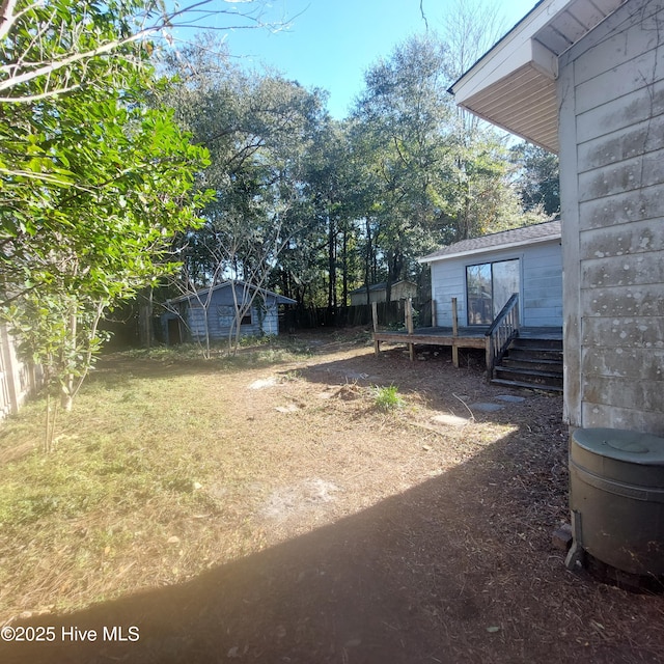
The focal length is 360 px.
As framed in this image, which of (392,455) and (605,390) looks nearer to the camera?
(605,390)

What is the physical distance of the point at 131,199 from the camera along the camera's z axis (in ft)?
8.71

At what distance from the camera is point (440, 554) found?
2.30 meters

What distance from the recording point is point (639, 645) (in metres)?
1.60

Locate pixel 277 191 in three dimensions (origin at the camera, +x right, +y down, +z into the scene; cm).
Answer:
(-222, -573, 1456)

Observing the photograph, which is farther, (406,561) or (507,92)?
(507,92)

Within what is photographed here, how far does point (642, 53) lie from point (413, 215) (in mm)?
14857

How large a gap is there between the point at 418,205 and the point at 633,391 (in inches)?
611

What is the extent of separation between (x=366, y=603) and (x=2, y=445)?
4.88 meters

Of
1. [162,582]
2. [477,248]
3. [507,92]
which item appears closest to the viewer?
[162,582]

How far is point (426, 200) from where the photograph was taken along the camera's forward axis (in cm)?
1619

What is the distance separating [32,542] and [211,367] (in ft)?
29.0

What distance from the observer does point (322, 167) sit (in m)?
17.0

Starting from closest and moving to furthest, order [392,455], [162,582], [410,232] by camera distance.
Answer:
[162,582], [392,455], [410,232]

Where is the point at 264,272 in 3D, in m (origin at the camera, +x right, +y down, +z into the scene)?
(-2.68, -2.35, 14.09)

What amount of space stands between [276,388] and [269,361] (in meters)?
4.04

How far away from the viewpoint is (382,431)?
4734 mm

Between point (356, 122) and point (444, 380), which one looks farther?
point (356, 122)

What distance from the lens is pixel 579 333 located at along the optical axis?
8.40 feet

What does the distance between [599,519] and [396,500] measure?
1.46m

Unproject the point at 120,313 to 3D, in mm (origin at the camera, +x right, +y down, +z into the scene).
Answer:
(-11381, -979, 19250)

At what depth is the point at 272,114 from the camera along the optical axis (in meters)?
14.1

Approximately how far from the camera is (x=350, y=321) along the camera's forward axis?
23.4 m
